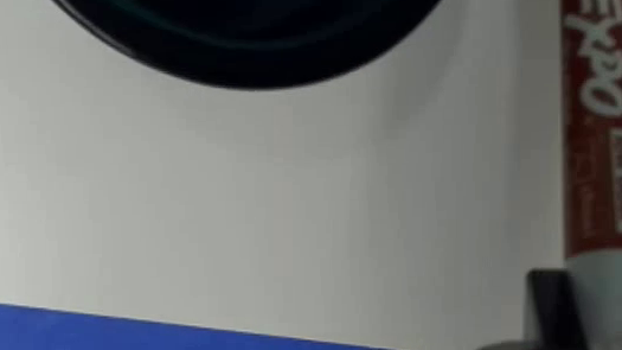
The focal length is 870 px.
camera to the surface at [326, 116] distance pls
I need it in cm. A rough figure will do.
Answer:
About 28 centimeters
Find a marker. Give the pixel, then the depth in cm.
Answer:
[600, 63], 18 centimeters
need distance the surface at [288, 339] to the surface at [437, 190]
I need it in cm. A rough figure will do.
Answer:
About 7 centimeters
